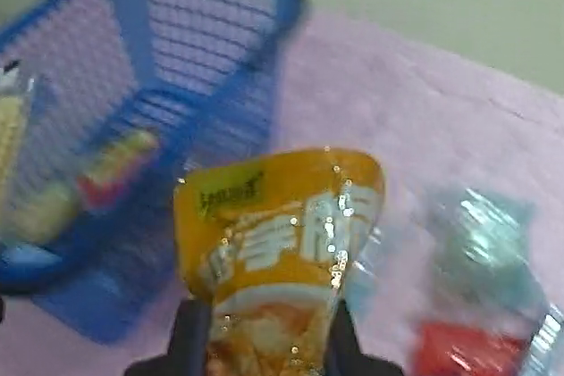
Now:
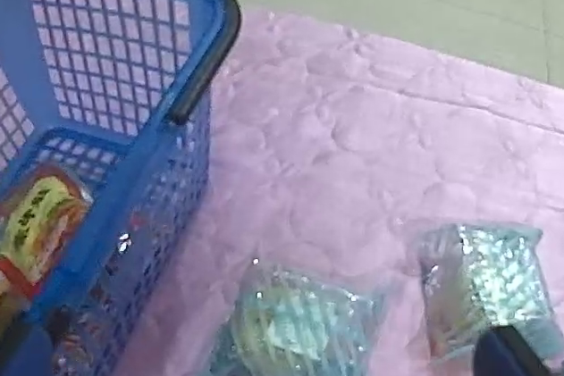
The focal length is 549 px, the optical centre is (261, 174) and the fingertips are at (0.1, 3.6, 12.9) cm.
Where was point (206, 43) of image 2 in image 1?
[278, 25]
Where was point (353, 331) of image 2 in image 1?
[368, 252]
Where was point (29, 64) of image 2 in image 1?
[137, 33]
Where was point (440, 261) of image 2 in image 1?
[445, 219]
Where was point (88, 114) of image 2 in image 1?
[177, 77]
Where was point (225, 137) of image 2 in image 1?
[290, 108]
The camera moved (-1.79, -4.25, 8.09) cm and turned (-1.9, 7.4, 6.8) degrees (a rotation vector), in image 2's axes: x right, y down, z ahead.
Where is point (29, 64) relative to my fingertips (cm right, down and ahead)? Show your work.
In image 1: (137, 33)
Lens distortion: large, but it mostly cancels out here
With the camera's turn undone = (137, 33) rotated by (1.9, -7.4, -6.8) degrees = (40, 28)
Shift in y = 28 - 64 = -36 px
Pixels from centre = 28 - 174 = -146 px
Depth = (focal length · move down - pixels from centre · move ahead) / shift = (549 · (-4.25) - (-146) · 8.09) / (-36) = (-2333.25 - (-1181.14)) / (-36) = -1152.11 / (-36) = 32.0 cm
Right of the camera ≈ -14.6 cm
Down from the camera ≈ -6.9 cm
Offset = (right, down, depth) - fingertips = (-14.6, -6.9, 32.0) - (0.1, 3.6, 12.9) = (-14.7, -10.5, 19.1) cm
If I closed now, would that point be between the fingertips? no
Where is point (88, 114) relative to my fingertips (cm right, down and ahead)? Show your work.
In image 1: (177, 77)
Lens distortion: small
With the camera's turn undone = (177, 77) rotated by (1.9, -7.4, -6.8) degrees = (89, 70)
Shift in y = 70 - 114 = -44 px
Pixels from centre = 70 - 174 = -104 px
Depth = (focal length · move down - pixels from centre · move ahead) / shift = (549 · (-4.25) - (-104) · 8.09) / (-44) = (-2333.25 - (-841.36)) / (-44) = -1491.89 / (-44) = 33.9 cm
Right of the camera ≈ -11.1 cm
Down from the camera ≈ -3.8 cm
Offset = (right, down, depth) - fingertips = (-11.1, -3.8, 33.9) - (0.1, 3.6, 12.9) = (-11.2, -7.4, 21.0) cm
If I closed now, would that point be between the fingertips? no
